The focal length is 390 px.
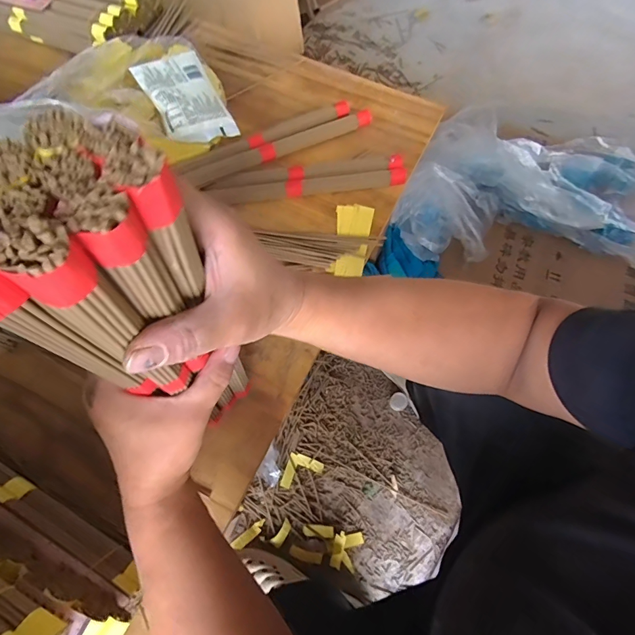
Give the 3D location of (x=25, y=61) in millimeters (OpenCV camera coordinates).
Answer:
(-466, -409, 617)

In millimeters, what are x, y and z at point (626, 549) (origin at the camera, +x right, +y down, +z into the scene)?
(161, 121, 202)

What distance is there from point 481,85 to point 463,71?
76mm

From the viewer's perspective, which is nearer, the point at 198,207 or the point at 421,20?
the point at 198,207

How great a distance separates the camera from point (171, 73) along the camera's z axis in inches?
21.03

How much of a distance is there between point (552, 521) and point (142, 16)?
0.85 metres

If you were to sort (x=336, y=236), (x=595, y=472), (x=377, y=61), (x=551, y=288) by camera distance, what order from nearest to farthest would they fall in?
(x=595, y=472) → (x=336, y=236) → (x=551, y=288) → (x=377, y=61)

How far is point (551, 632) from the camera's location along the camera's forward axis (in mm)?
212

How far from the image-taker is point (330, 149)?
0.55 metres

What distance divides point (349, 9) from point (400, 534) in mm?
1608

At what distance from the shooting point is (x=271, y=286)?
241 millimetres

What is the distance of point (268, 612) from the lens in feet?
0.97

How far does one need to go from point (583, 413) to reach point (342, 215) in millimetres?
357

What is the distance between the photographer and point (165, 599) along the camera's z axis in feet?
0.85

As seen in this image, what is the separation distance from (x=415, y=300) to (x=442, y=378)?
7.2 cm

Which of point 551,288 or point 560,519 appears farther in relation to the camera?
point 551,288

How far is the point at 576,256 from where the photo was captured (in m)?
0.96

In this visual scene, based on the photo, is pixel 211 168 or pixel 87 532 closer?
pixel 87 532

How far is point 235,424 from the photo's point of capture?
1.391 ft

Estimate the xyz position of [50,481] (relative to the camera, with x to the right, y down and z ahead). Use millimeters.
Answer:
(-277, 170, 401)

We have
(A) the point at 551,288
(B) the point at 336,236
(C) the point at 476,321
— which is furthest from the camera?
(A) the point at 551,288

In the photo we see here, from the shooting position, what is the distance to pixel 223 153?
1.703 ft

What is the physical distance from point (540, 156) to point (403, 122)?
63.8 centimetres
